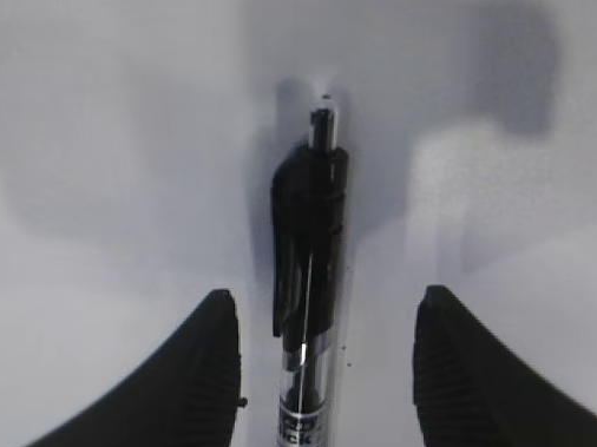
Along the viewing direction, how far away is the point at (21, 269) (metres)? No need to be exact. The camera is 0.14 m from the point at (21, 269).
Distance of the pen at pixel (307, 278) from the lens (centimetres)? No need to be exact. Maybe 13 cm.
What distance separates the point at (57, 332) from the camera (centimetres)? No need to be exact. About 15 cm from the camera.
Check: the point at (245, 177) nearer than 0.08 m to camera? no
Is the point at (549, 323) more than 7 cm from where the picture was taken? yes
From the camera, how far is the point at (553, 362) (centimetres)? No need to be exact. Estimated at 15 cm.
